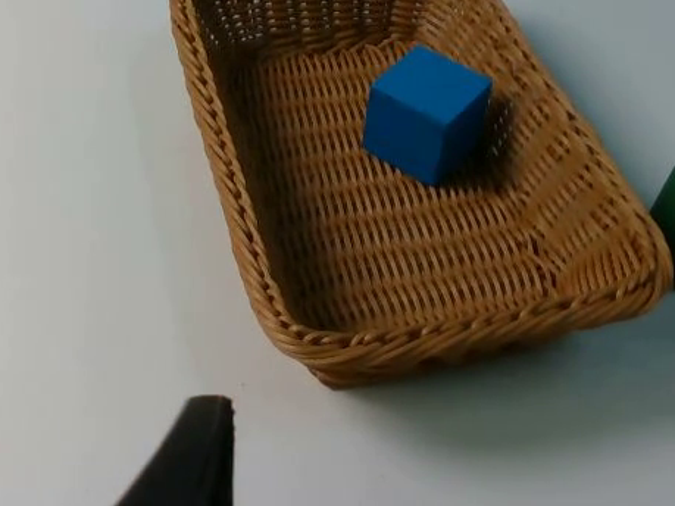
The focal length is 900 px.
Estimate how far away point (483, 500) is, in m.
0.413
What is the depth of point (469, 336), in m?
0.396
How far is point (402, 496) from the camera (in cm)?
41.3
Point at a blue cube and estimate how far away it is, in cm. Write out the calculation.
Pixel: (427, 105)
Edge pixels: (398, 168), (449, 61)
Size in pixels = √((449 - 398)² + (168 - 61)²) = 119 px
Physical size ≈ 6.8 cm
Depth = focal length × physical size / size in pixels = 900 × 6.8 / 119 = 51.4 cm
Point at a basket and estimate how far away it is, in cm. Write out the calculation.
Pixel: (378, 274)
Edge pixels: (219, 195), (568, 101)
Size in pixels = √((568 - 219)² + (195 - 101)²) = 361 px
Physical size ≈ 19.8 cm
Depth = focal length × physical size / size in pixels = 900 × 19.8 / 361 = 49.4 cm
